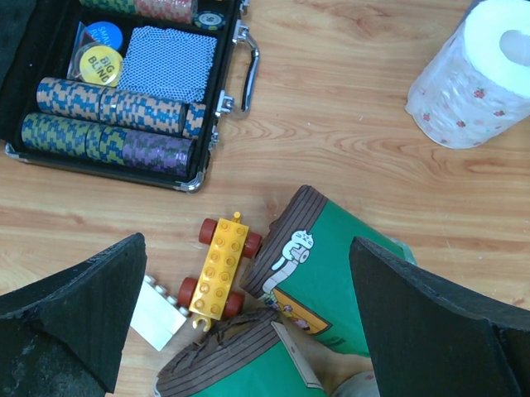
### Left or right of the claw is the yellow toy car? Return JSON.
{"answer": "left"}

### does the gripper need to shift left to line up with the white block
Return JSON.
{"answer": true}

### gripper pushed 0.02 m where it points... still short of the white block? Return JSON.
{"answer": true}

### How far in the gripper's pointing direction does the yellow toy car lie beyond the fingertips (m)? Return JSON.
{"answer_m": 0.094}

